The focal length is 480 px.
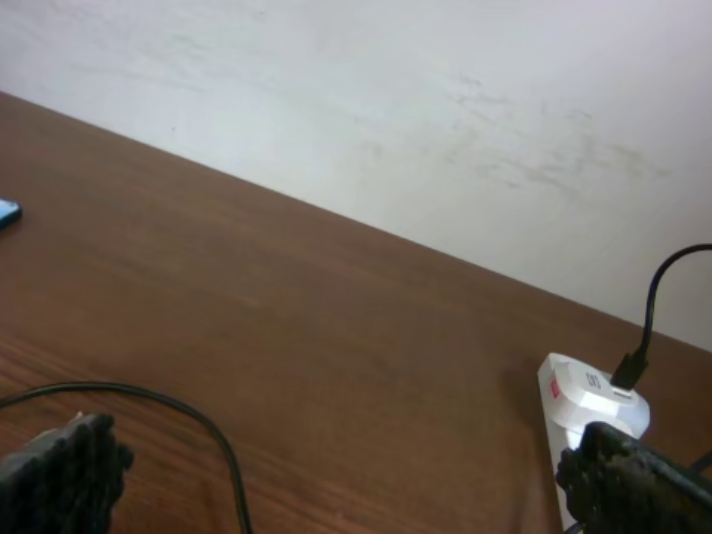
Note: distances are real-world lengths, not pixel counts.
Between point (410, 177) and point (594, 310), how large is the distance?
291 mm

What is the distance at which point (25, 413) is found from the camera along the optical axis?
10.47 inches

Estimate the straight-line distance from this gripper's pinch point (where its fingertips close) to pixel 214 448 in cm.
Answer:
21.8

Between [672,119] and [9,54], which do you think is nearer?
[672,119]

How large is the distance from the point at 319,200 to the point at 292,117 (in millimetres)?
110

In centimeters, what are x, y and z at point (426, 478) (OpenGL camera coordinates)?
(4.6, -13.7, -31.2)

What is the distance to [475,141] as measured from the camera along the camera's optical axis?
566 mm

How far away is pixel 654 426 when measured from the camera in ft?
1.435

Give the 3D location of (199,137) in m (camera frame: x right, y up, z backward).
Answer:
(-0.207, 0.172, -0.633)

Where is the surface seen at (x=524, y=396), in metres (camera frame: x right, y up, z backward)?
(0.146, -0.112, -0.418)

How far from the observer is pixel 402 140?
58.3 cm

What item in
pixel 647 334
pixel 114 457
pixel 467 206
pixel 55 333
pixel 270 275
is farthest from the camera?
pixel 467 206

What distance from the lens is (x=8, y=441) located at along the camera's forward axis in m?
0.249

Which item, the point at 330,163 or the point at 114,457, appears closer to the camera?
the point at 114,457

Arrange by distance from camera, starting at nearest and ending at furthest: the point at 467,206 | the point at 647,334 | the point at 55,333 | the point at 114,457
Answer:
the point at 114,457, the point at 55,333, the point at 647,334, the point at 467,206

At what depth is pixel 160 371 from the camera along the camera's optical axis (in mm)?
321

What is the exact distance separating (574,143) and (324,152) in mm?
295

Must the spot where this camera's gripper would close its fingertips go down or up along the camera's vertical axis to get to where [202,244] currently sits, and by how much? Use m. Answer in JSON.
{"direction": "up", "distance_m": 0.057}

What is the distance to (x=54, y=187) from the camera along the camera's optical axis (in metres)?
0.483

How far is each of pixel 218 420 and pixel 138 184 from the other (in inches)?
13.73

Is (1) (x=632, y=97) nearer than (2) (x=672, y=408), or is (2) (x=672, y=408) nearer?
(2) (x=672, y=408)

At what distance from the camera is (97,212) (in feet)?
1.529

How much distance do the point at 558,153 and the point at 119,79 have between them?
1.830 feet

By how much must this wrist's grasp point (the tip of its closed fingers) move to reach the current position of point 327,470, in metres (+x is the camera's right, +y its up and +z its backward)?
(-0.016, -0.090, -0.199)

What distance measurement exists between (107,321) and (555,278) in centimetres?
51.5

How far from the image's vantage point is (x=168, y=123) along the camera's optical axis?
2.077 ft

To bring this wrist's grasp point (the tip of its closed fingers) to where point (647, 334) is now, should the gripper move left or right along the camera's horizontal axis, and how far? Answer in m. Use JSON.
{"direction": "right", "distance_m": 0.215}
